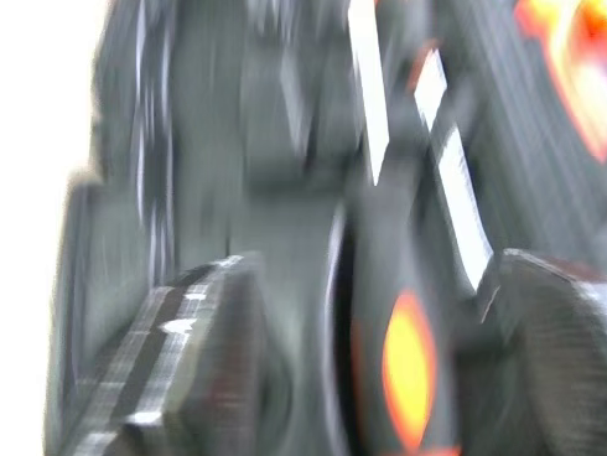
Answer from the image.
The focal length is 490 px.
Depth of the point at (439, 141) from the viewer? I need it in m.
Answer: 0.155 m.
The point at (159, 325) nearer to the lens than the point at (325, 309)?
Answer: Yes.
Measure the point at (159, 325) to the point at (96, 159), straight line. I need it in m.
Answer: 0.150 m.
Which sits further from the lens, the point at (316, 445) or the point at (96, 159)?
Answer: The point at (96, 159).
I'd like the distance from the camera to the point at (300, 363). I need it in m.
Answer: 0.101 m.
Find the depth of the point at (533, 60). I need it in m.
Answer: 0.172 m.
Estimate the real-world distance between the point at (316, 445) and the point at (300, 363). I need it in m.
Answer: 0.016 m.
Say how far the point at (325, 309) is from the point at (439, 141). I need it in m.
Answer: 0.078 m.
